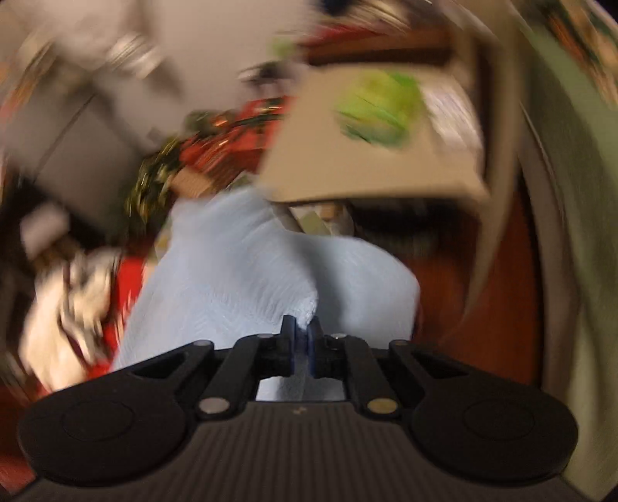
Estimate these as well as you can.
What is the depth value of the spot at 243,32? [centimeters] Format: JSON
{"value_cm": 77.6}
Give a pixel on a beige tabletop, and its distance along the optical axis in centimeters. Format: JSON
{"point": [371, 170], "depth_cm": 38.6}
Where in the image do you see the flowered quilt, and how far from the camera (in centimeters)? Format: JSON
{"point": null, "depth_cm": null}
